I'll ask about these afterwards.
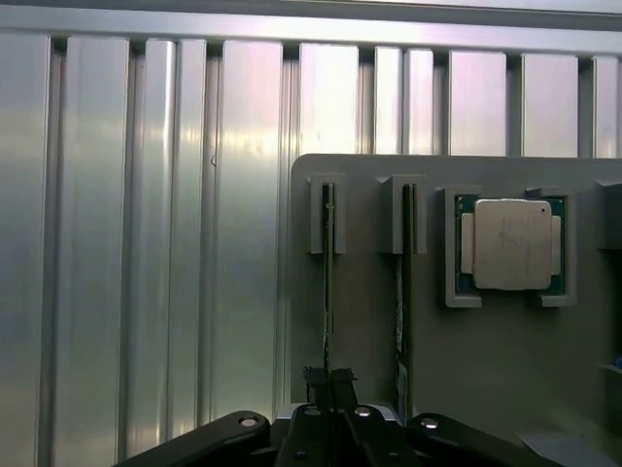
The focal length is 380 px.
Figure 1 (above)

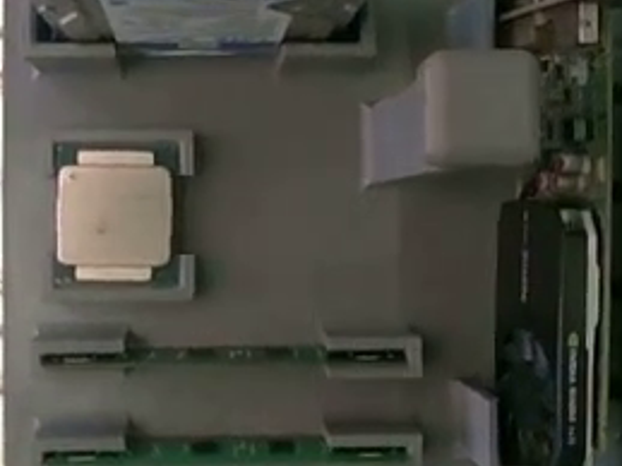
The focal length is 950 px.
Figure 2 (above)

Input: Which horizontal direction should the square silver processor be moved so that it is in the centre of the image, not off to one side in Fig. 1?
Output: Left.
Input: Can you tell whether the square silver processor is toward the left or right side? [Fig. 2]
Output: Left.
